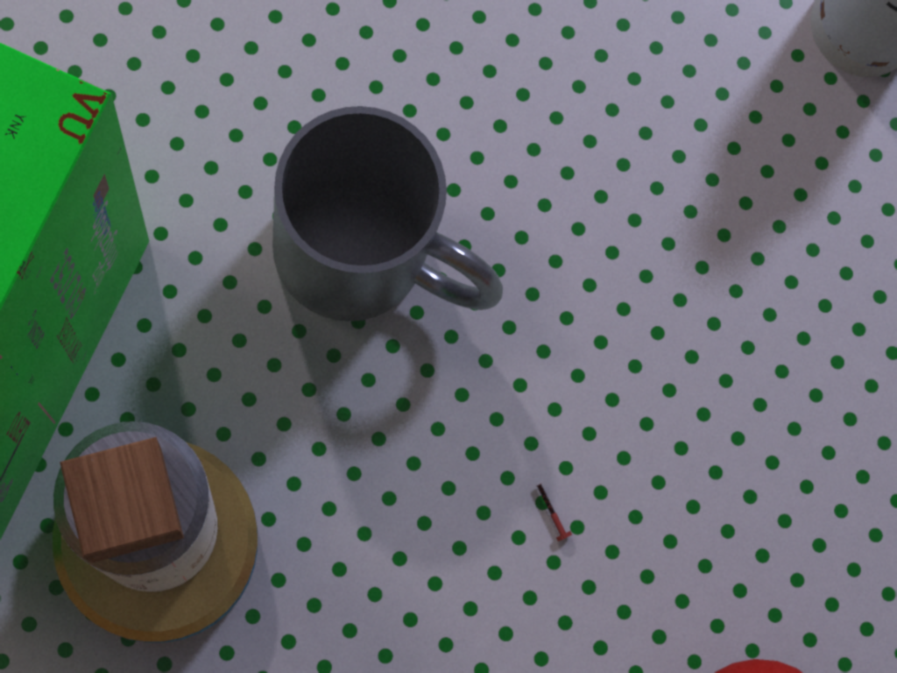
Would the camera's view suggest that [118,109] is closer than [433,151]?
No

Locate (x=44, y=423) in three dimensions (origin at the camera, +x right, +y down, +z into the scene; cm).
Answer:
(-16.9, 3.6, 74.1)

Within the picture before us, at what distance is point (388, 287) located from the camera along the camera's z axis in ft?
2.436

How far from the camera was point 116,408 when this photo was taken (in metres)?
0.779

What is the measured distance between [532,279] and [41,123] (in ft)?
0.940

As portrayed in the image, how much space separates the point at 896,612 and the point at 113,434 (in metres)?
0.381

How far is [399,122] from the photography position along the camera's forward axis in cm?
71.4

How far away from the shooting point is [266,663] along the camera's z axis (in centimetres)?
76.5

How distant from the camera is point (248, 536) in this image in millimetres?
740

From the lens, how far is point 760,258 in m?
0.823

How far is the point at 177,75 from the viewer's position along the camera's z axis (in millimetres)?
810

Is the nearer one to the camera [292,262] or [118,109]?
[292,262]

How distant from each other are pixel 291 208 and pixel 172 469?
0.219 m

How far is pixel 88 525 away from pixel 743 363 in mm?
352

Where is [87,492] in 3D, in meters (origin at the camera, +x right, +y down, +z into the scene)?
(-0.117, 0.050, 0.573)

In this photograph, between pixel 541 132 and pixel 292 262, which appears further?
pixel 541 132

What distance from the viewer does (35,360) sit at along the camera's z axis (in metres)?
0.665
